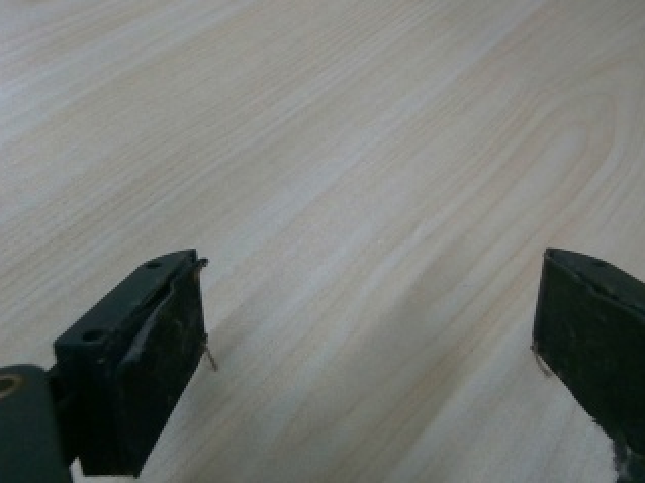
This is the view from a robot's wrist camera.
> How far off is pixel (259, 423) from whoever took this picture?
It's roughly 11.0 centimeters from the lens.
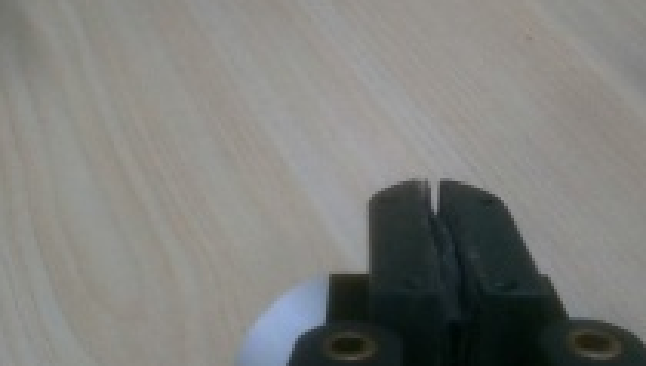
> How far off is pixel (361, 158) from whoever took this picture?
It's roughly 16.5 centimeters from the lens.
